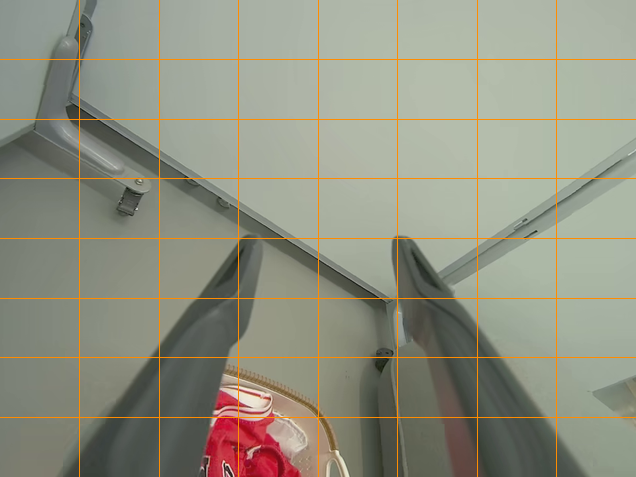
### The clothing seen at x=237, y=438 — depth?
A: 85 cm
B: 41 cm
B: 41 cm

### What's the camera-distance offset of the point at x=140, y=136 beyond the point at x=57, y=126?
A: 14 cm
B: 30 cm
A: 14 cm

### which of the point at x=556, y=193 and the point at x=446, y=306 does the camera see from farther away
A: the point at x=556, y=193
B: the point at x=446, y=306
A: the point at x=556, y=193

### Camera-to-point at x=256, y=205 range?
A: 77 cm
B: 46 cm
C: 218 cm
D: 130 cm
A: 77 cm

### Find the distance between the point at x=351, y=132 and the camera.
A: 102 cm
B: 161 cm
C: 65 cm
C: 65 cm

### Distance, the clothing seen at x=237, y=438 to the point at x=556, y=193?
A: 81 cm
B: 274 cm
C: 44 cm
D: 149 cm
A: 81 cm

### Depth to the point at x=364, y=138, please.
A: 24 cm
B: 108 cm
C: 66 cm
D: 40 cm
C: 66 cm

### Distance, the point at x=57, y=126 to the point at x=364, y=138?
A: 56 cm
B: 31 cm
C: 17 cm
A: 56 cm

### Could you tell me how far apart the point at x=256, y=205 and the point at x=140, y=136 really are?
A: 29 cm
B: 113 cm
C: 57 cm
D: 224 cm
A: 29 cm

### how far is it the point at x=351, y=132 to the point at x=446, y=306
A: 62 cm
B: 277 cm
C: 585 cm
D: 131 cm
A: 62 cm

